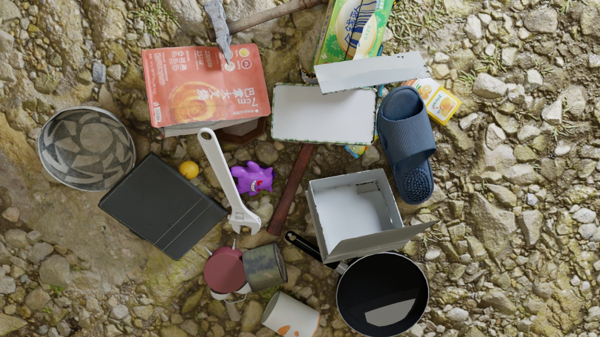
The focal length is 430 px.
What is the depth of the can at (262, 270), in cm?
91.5
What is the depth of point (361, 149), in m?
0.87
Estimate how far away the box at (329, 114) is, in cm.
84.4
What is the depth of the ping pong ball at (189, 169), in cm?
89.7
